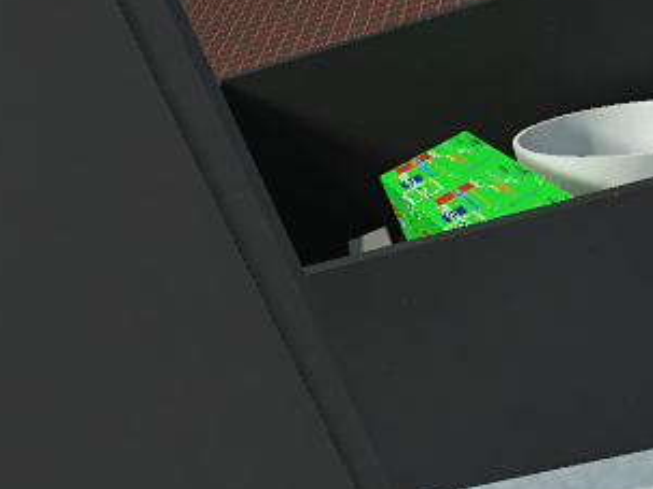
Camera-to-spot at pixel (332,130) range in cm? Digits only.
88.5
Could you estimate how far the spot at pixel (591,434) is from the camera in cm? Digits only.
64.4
Between the spot at pixel (136,197) and the spot at pixel (445,399), which is at greater depth?
spot at pixel (445,399)
distance camera the spot at pixel (559,95)
(in cm) Digits only.
85.2
If I'm looking through this camera, how far away is the spot at pixel (285,414) in cm? Digits only.
29.5
